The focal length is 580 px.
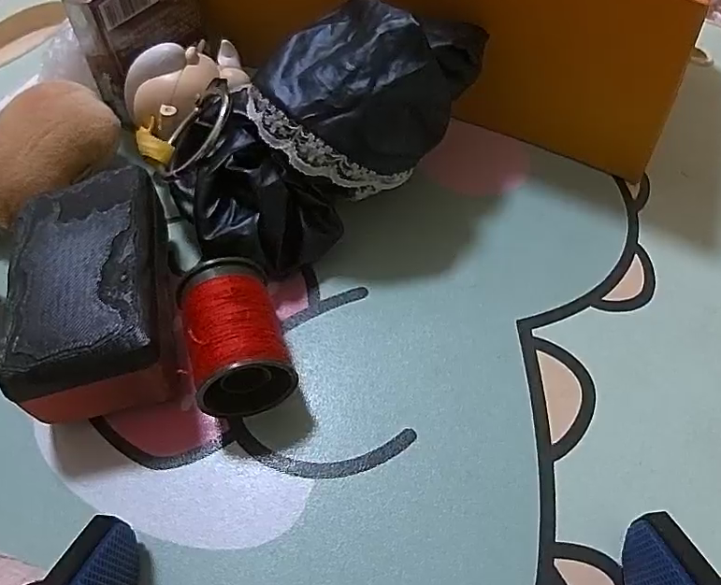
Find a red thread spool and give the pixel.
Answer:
(232, 328)

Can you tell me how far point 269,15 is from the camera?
180 mm

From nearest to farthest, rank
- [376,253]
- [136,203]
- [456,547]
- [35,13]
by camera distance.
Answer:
[456,547] → [136,203] → [376,253] → [35,13]

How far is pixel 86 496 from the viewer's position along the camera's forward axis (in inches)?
4.48

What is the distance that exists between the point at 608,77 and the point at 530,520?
0.12m

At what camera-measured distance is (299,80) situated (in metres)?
0.13

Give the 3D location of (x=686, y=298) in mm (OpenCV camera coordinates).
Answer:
(89, 0, 140)

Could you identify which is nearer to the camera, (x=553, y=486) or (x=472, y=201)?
(x=553, y=486)

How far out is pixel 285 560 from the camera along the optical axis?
0.10 meters

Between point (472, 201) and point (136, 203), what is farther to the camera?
point (472, 201)

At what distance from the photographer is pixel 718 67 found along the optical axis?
214mm

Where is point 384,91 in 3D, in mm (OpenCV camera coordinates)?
(5, -46, 126)

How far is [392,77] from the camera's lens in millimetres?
126

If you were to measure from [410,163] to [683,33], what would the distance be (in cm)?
8.0

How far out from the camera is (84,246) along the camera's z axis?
12.0 cm

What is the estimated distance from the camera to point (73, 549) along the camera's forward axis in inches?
3.39

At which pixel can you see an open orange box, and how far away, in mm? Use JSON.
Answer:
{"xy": [480, 12], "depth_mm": 146}

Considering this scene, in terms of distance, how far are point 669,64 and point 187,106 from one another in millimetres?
135

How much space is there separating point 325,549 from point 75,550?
4.9cm
